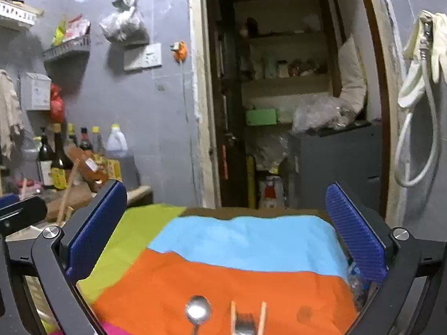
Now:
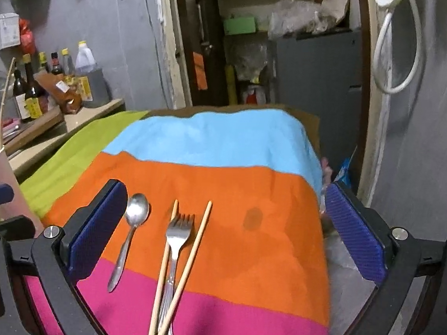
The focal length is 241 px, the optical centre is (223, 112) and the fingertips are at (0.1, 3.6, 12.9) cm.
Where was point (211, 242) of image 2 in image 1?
[271, 334]
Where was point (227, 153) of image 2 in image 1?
[273, 259]
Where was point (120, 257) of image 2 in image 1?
out of view
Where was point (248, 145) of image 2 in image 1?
[291, 251]
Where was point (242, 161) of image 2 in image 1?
[288, 266]
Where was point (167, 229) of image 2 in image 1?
[232, 327]
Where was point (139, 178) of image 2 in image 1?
[193, 280]
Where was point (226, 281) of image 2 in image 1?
out of view
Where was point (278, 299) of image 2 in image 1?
out of view
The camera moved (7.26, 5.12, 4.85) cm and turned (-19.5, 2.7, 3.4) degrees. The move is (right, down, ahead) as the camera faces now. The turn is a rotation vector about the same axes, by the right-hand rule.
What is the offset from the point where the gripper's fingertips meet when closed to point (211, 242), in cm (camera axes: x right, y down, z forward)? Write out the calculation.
In image 1: (271, 334)
Lens distortion: too large to triangulate
Depth ≈ 21.8 cm
Right of the camera ≈ -1.2 cm
Down from the camera ≈ 13.2 cm
Offset = (right, down, depth) − fingertips = (-1.2, 13.2, 21.8) − (0.1, 3.6, 12.9) = (-1.3, 9.6, 8.9) cm
Between the fingers? no
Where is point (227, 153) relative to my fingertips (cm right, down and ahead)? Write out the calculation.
In image 1: (273, 259)
Lens distortion: too large to triangulate
Depth ≈ 36.6 cm
Right of the camera ≈ 0.7 cm
Down from the camera ≈ 6.4 cm
Offset = (right, down, depth) − fingertips = (0.7, 6.4, 36.6) − (0.1, 3.6, 12.9) = (0.6, 2.8, 23.7) cm
Between the fingers? no
